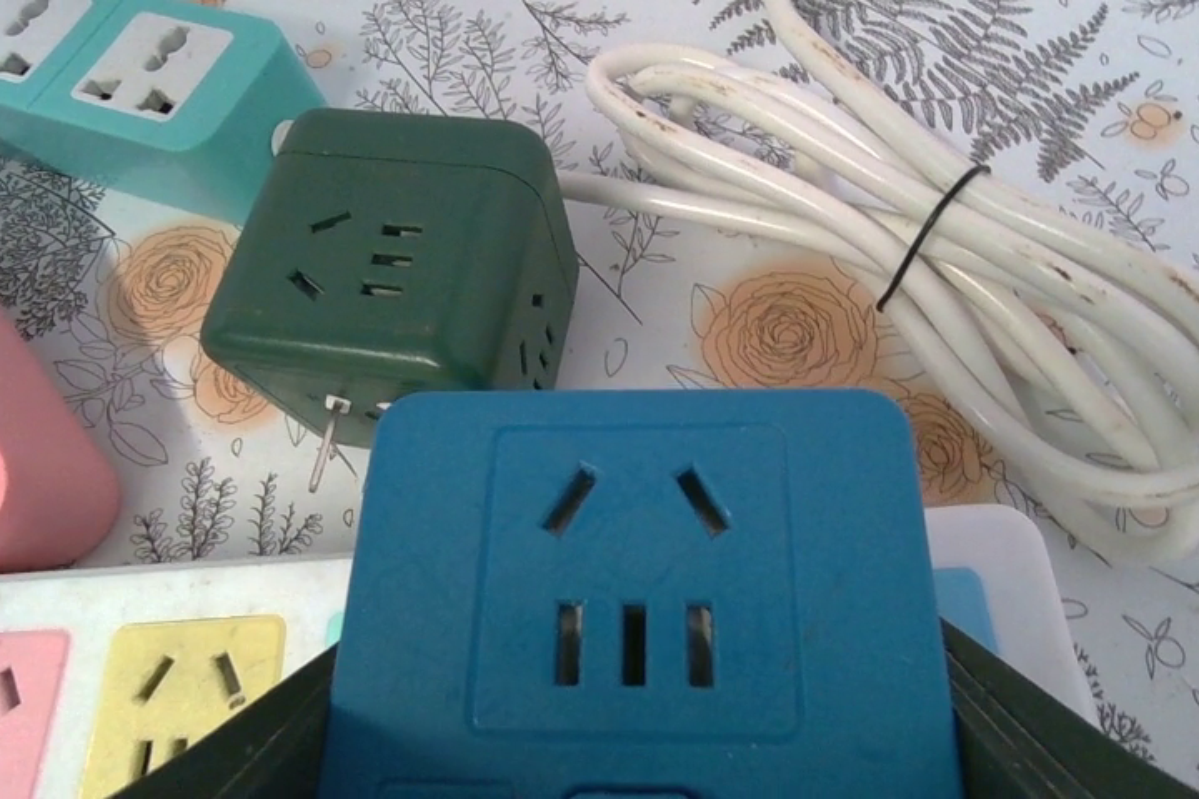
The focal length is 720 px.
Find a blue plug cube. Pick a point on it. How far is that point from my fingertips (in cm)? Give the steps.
Where the fingertips would meet: at (647, 660), depth ≈ 9.5 cm
Blue plug cube: at (641, 615), depth ≈ 7.1 cm
Ahead = object depth − fingertip depth = 7.1 − 9.5 = -2.4 cm
Right of the fingertips ≈ -0.1 cm
Down from the fingertips ≈ -1.3 cm
Total distance = √(ahead² + right² + down²) = √((-2.4)² + (-0.1)² + (-1.3)²) = 2.7 cm
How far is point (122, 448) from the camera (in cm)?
18.3
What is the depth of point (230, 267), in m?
0.133
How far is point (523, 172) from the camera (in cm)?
13.7
